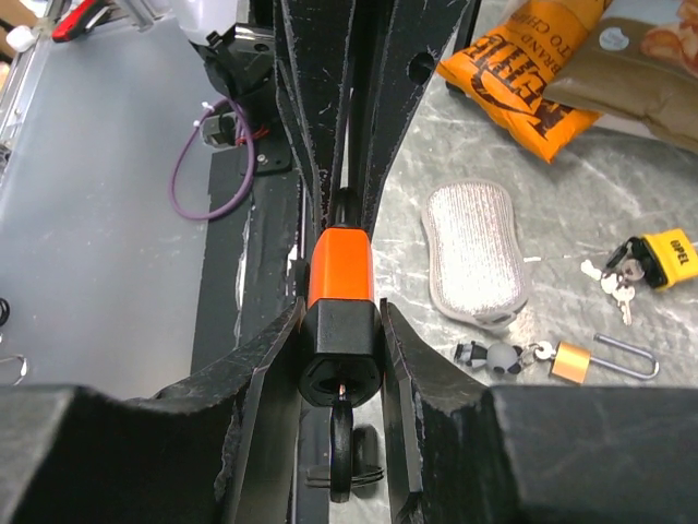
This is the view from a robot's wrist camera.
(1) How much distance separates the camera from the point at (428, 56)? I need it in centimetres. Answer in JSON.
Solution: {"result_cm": 12.2}
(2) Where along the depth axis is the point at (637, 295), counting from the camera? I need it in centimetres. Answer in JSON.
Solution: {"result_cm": 38.5}
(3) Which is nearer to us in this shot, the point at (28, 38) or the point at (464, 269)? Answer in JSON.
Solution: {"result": "point at (464, 269)"}
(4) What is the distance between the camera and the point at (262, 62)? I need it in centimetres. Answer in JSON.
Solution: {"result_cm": 47.6}
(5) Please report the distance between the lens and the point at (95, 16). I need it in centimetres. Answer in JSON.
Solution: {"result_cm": 78.0}
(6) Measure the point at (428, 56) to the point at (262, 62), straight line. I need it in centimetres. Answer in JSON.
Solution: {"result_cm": 40.9}
